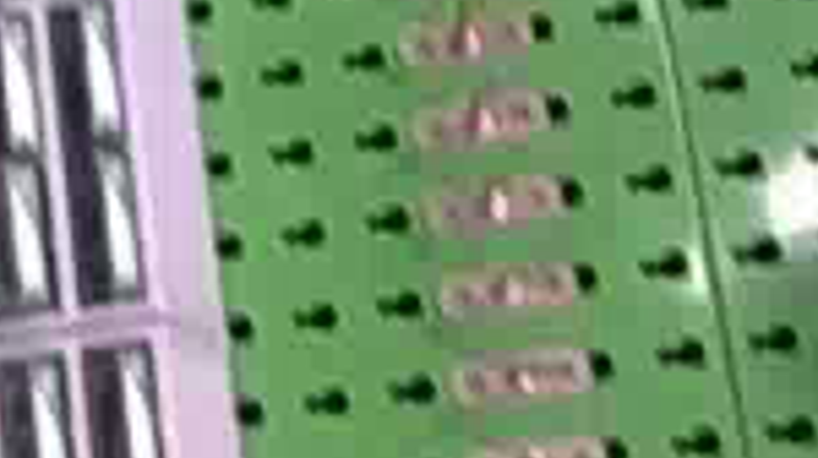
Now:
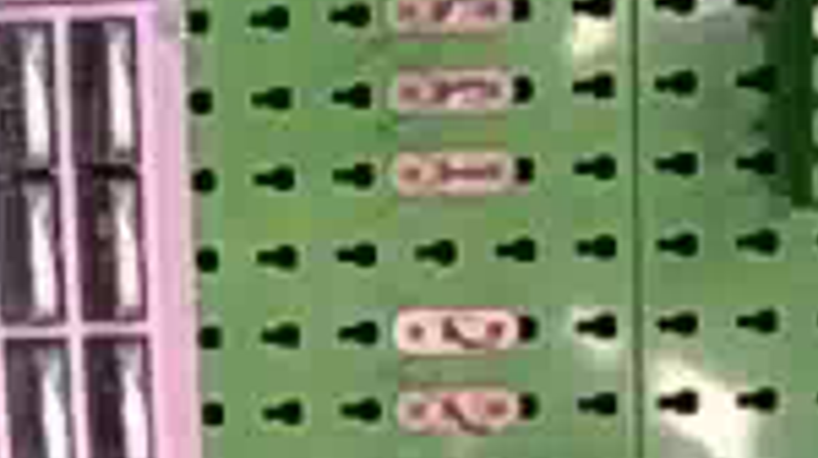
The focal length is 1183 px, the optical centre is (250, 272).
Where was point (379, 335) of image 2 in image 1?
out of view
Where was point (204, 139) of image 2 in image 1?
[257, 452]
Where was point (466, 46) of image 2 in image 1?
[532, 326]
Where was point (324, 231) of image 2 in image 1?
out of view
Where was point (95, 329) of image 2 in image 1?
out of view
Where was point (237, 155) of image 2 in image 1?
out of view
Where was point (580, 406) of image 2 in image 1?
out of view
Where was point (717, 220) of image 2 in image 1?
out of view
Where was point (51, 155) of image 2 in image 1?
out of view
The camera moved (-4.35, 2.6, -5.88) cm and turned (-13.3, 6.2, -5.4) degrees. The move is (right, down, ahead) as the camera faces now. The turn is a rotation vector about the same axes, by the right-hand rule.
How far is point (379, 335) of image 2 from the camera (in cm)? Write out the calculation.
Same point in image 1: out of view, so can't triangulate
Depth by eye: about 76.9 cm
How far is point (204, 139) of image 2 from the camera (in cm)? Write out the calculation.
Same point in image 1: (257, 452)
Lens distortion: small
With the camera's turn undone = (257, 452) rotated by (13.3, -6.2, 5.4) degrees = (125, 170)
Disparity in x = 125 - 204 = -79 px
Pixels from centre = 125 - 250 = -125 px
Depth = (focal length * move right - pixels from centre * move ahead) / disparity = (1183 * (-4.35) - (-125) * (-5.88)) / (-79) = (-5146.05 - 735) / (-79) = -5881.05 / (-79) = 74.4 cm
